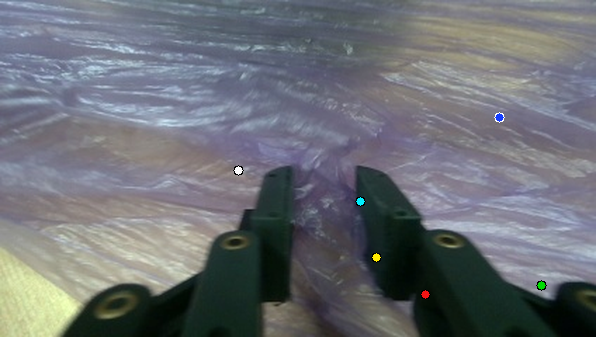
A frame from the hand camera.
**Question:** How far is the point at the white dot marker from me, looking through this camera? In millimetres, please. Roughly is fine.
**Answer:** 99

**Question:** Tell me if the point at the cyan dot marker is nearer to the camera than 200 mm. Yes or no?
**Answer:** Yes

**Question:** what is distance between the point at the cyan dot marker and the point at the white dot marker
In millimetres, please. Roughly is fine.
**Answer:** 40

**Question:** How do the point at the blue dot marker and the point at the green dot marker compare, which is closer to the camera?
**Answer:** point at the green dot marker

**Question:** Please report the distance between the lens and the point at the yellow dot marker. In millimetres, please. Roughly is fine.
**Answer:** 76

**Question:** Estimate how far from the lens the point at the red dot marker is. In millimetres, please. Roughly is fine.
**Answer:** 66

